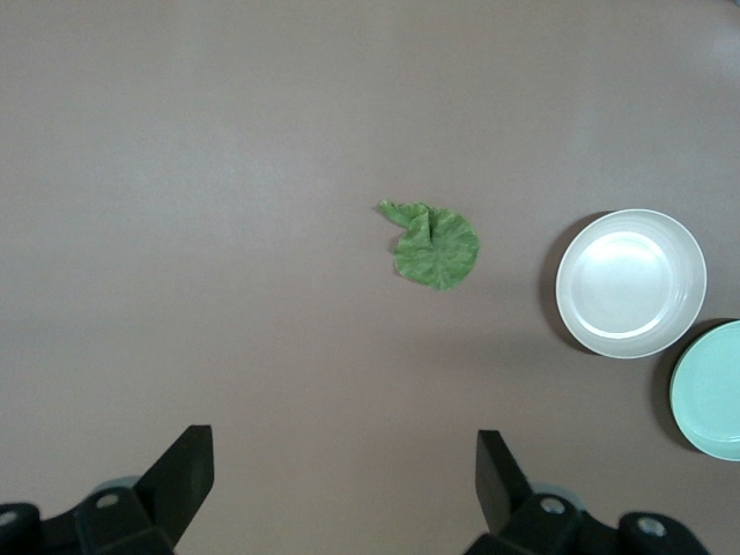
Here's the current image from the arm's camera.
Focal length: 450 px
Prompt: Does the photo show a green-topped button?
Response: no

Prompt: Looking at this photo, what's the depth of the lettuce? Reply in plain English.
Response: Around 23.3 in.

